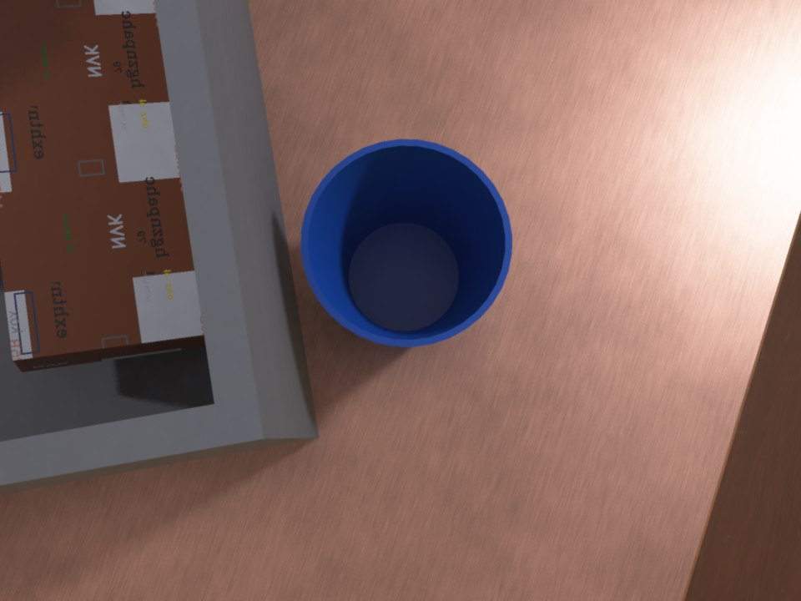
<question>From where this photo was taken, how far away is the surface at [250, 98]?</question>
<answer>about 436mm</answer>
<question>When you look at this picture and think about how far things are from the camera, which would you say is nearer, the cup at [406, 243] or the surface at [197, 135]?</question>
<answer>the surface at [197, 135]</answer>
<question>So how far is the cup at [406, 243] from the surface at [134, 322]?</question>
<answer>about 144mm</answer>
